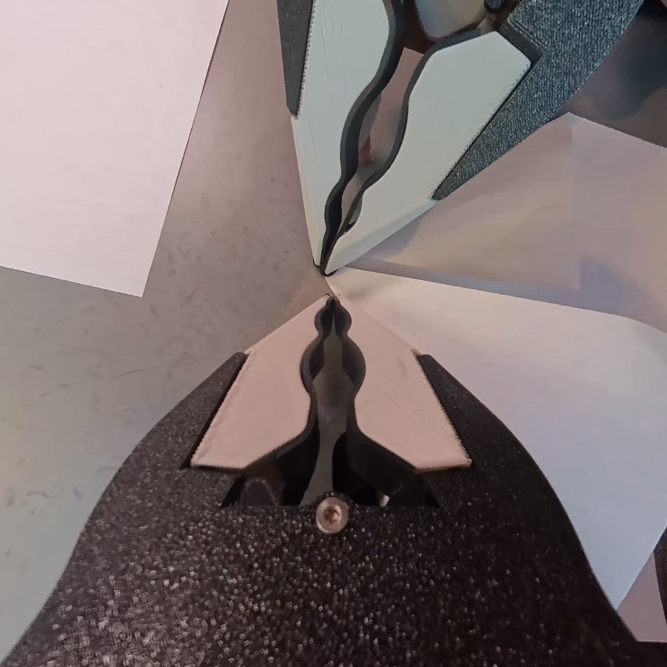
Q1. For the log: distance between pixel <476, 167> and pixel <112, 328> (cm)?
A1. Straight line: 16.9 cm.

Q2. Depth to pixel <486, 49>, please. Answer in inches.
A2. About 3.0 in from the camera.

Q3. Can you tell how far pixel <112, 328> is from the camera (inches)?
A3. 5.6 in, roughly.

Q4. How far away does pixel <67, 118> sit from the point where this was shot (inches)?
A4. 5.8 in, roughly.

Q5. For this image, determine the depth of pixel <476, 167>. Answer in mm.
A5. 93 mm, roughly.

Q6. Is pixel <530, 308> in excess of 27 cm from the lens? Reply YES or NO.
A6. NO

